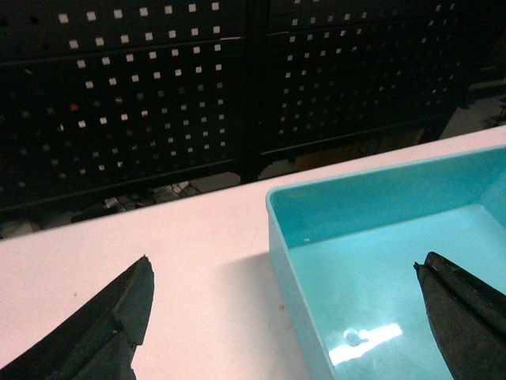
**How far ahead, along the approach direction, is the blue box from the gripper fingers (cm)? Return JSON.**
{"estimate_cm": 22.8}

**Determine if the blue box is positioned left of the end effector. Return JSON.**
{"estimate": false}

